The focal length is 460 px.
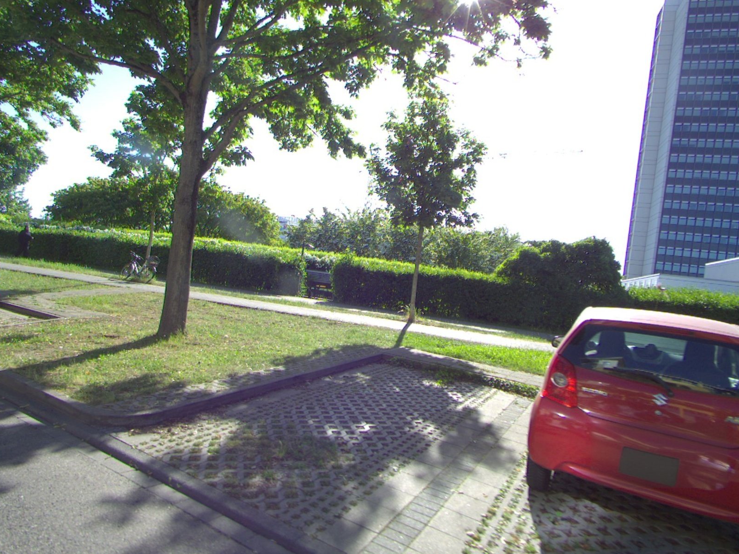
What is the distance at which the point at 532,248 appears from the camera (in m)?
16.8

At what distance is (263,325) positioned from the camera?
10.1 meters

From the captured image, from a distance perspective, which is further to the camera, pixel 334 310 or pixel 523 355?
pixel 334 310

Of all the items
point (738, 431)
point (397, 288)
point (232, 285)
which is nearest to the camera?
point (738, 431)

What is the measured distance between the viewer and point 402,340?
968 centimetres

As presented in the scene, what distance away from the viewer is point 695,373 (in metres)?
3.97

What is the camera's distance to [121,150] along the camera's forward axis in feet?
51.8

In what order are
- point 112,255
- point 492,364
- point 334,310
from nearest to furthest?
point 492,364 < point 334,310 < point 112,255

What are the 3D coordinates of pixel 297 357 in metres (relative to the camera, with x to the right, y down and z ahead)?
(-1.13, 1.21, 7.02)

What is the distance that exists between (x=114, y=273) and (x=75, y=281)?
6.37m

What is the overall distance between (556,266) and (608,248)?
216cm

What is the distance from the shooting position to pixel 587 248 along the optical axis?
16418 mm

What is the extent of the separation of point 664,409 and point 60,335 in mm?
7753

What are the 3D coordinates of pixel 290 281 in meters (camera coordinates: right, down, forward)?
(-3.36, 0.18, 19.21)

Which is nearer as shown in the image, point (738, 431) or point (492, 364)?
point (738, 431)

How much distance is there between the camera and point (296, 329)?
9.85 m

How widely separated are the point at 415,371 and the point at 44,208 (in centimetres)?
4758

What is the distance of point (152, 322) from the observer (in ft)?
30.2

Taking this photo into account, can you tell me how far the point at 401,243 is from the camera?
114 ft

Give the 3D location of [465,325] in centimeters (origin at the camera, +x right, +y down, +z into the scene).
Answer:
(290, 143, 1403)

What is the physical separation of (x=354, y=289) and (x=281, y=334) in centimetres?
866

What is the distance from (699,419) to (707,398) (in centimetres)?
14

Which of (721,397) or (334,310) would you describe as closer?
(721,397)
